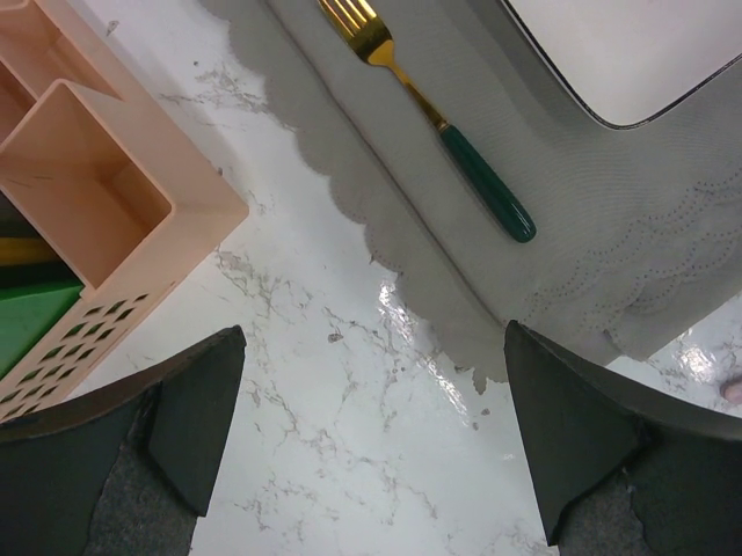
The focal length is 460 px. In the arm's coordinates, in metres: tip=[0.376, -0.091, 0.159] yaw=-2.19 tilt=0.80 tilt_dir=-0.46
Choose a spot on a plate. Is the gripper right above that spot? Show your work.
Plate: pixel (630, 58)
Going straight down, the gripper lands at: (411, 289)
Offset right in the image ≈ 0.119 m
Offset up in the image ≈ 0.126 m
Image right, in the arm's axes = (cos(yaw), sin(yaw)) = (cos(-2.19), sin(-2.19)) = (-0.580, -0.814)
Image up, in the arm's axes = (-sin(yaw), cos(yaw)) = (0.814, -0.580)
Move = offset right · image right + offset up · image up = 0.119 · (-0.580, -0.814) + 0.126 · (0.814, -0.580) = (0.034, -0.170) m
New position = tip + move = (0.376, -0.091) + (0.034, -0.170) = (0.410, -0.261) m
Length of the move = √(0.034² + (-0.170)²) = 0.173 m
Lined up (within 0.02 m)? 0.173 ≥ 0.02, so no
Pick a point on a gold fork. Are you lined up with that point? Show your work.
Gold fork: pixel (354, 17)
Going straight down, the gripper lands at: (411, 289)
Offset right in the image ≈ -0.032 m
Offset up in the image ≈ 0.161 m
Image right, in the arm's axes = (cos(yaw), sin(yaw)) = (cos(-2.19), sin(-2.19)) = (-0.580, -0.814)
Image up, in the arm's axes = (-sin(yaw), cos(yaw)) = (0.814, -0.580)
Move = offset right · image right + offset up · image up = -0.032 · (-0.580, -0.814) + 0.161 · (0.814, -0.580) = (0.150, -0.067) m
New position = tip + move = (0.376, -0.091) + (0.150, -0.067) = (0.526, -0.158) m
Length of the move = √(0.150² + (-0.067)²) = 0.164 m
Lined up (within 0.02 m)? 0.164 ≥ 0.02, so no
